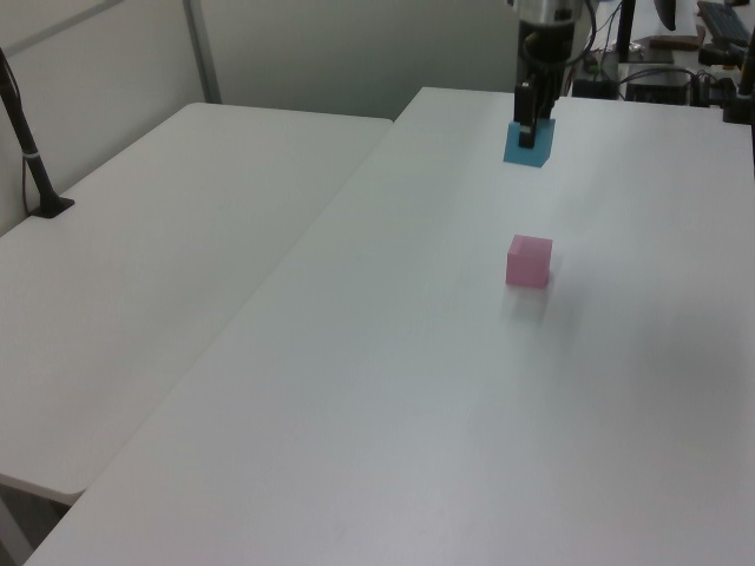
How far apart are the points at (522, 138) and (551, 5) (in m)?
0.19
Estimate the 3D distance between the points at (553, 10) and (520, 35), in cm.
6.7
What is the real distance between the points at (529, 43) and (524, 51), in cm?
1.5
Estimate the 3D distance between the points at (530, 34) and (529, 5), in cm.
4.0
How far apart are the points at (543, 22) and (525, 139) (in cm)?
16.9
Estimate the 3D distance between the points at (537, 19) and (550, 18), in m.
0.02
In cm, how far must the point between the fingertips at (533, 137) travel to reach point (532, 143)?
3.8
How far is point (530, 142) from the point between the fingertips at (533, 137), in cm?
3.9
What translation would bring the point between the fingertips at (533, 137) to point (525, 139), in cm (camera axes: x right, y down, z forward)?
-2.0, 1.1, -3.6
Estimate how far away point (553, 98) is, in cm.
108.8
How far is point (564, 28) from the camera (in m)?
0.99
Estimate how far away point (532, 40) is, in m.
0.99
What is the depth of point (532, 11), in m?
0.97
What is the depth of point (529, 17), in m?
0.97
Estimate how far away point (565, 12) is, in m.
0.96
